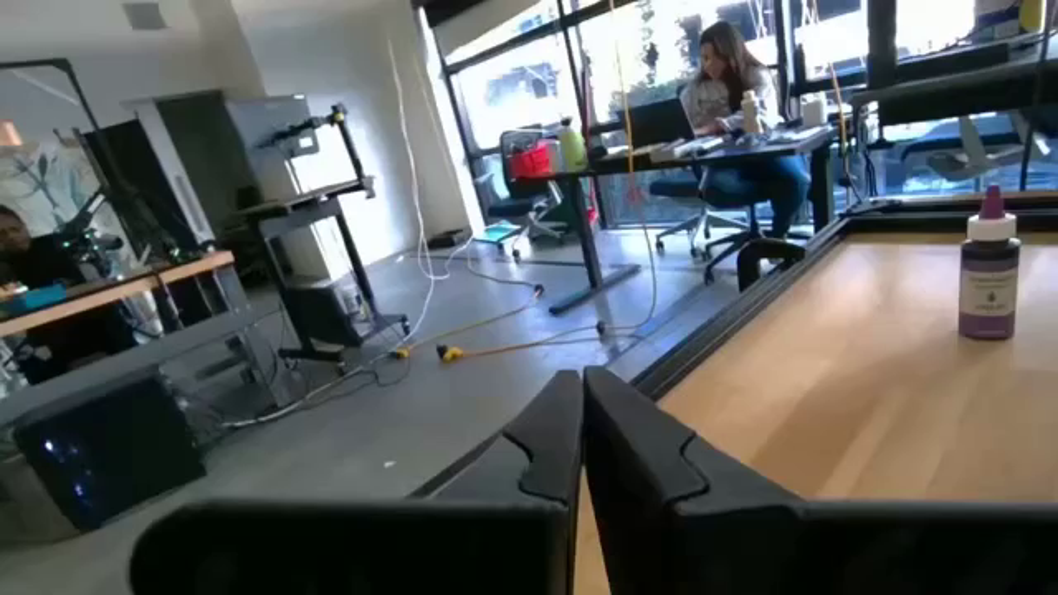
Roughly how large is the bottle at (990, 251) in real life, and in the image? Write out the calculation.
Physical size: about 12.1 cm
Edges: (984, 337), (995, 185)
Size in pixels = sqrt((995 - 984)^2 + (337 - 185)^2) = 152 px
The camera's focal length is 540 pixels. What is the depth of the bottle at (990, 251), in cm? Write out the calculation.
Distance from the camera = focal length * physical size / size in pixels = 540 * 12.1 / 152 = 43.0 cm
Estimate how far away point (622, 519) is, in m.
0.08
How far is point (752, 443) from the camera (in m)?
0.39
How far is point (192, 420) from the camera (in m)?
2.79
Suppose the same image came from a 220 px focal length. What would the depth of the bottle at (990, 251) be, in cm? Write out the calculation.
Distance from the camera = focal length * physical size / size in pixels = 220 * 12.1 / 152 = 17.5 cm
